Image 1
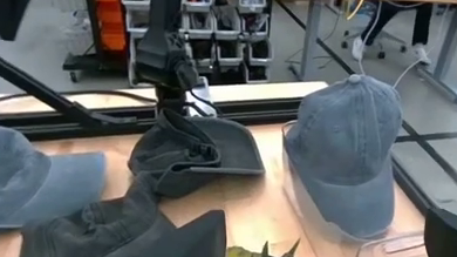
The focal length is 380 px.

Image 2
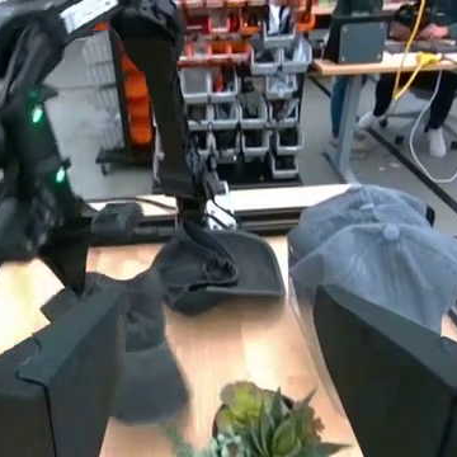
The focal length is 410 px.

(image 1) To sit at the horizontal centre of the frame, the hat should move left.
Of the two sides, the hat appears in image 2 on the right.
